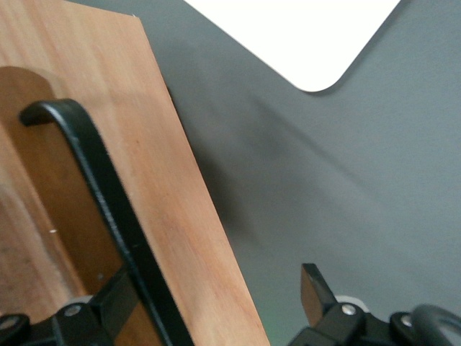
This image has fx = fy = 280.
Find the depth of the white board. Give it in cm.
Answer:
29.9 cm.
